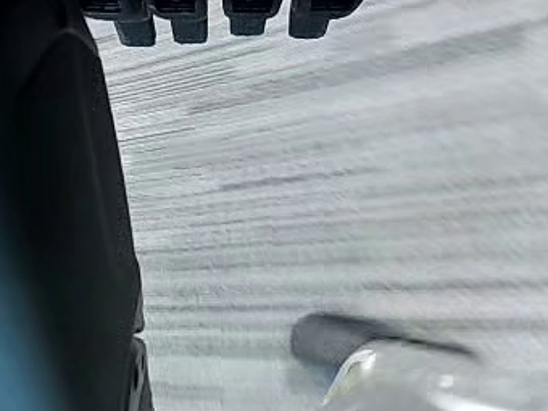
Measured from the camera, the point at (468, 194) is fifty-six centimetres away.
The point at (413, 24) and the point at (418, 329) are thirty-six centimetres apart.
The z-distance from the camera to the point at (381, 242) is fifty-eight centimetres.
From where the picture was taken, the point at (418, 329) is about fifty-six centimetres away.
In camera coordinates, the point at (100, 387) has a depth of six centimetres.
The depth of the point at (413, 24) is sixty centimetres.
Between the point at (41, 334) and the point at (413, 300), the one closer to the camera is the point at (41, 334).
